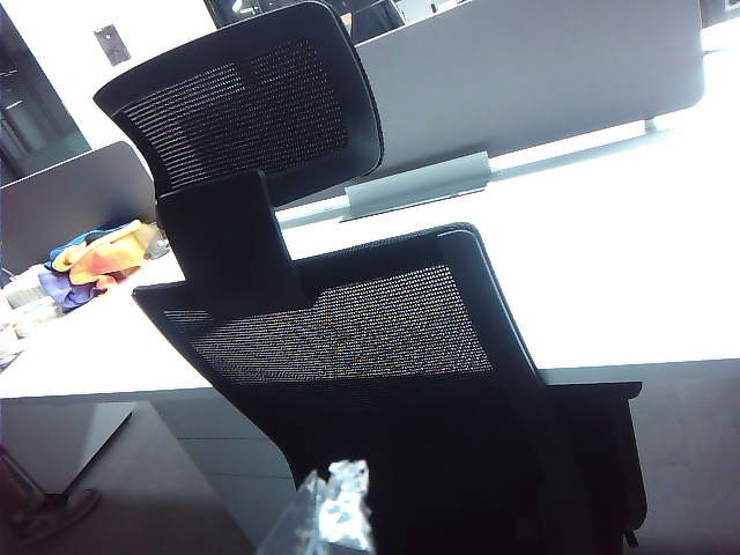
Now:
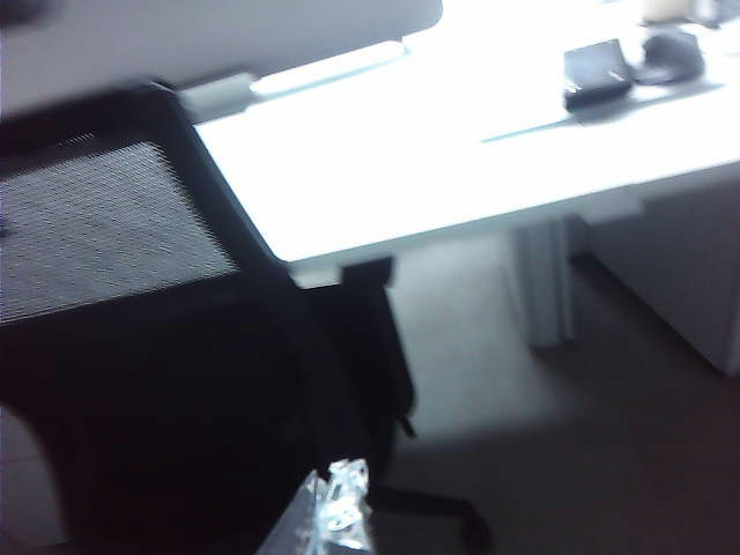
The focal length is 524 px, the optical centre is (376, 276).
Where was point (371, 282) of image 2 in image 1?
[614, 386]
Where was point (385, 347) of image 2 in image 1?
[619, 451]
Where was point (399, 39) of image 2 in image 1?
[645, 120]
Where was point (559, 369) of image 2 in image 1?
out of view
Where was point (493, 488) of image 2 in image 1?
out of view
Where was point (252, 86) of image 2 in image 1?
[491, 161]
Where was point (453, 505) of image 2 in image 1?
out of view
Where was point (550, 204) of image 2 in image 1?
out of view
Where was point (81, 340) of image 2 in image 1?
[348, 408]
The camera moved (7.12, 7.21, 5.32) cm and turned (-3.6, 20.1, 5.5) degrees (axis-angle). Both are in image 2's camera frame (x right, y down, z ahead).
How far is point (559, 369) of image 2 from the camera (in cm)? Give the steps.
Match in image 1: out of view, so can't triangulate
Estimated depth: about 128.5 cm
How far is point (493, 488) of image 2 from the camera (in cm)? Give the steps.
Match in image 1: out of view, so can't triangulate
Estimated depth: about 108.8 cm
